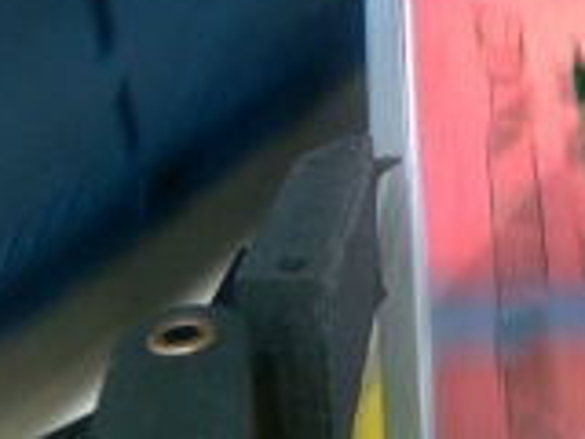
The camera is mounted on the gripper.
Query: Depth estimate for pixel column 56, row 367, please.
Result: approx. 169 mm
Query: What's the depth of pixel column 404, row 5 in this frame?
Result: approx. 101 mm
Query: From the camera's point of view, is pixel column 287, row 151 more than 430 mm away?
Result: no
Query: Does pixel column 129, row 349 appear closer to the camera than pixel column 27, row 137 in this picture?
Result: yes
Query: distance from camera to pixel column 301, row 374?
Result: approx. 73 mm
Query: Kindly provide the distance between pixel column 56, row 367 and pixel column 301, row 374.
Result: approx. 107 mm
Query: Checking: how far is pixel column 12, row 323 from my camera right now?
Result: approx. 169 mm
